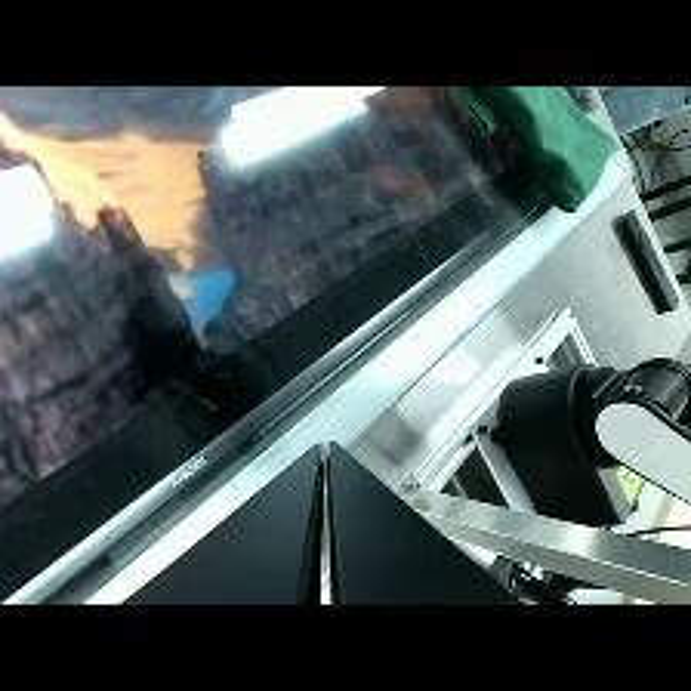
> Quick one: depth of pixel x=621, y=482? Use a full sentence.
Looking through the camera, pixel x=621, y=482 is about 63.8 cm away.
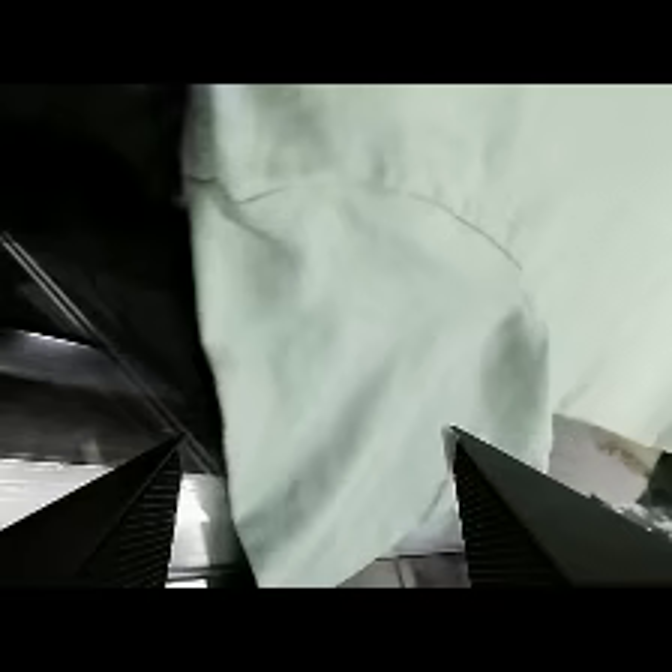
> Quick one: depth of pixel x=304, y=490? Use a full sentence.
Looking through the camera, pixel x=304, y=490 is about 26.4 cm away.
